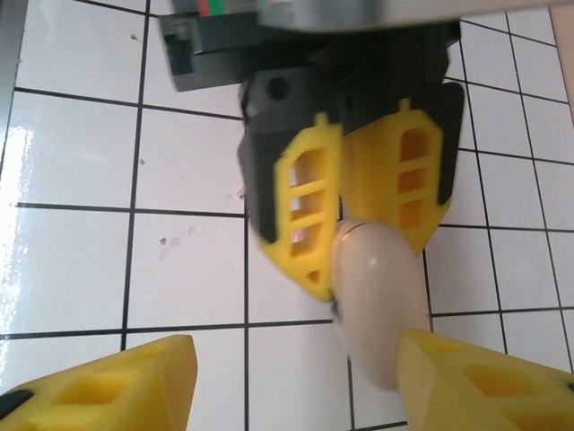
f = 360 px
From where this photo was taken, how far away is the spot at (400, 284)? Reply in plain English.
0.102 m or so.
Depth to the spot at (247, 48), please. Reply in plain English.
It's 0.091 m away.
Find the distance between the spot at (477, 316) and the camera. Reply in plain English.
It's roughly 0.398 m from the lens.
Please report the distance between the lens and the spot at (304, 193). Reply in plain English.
I'd say 0.105 m.
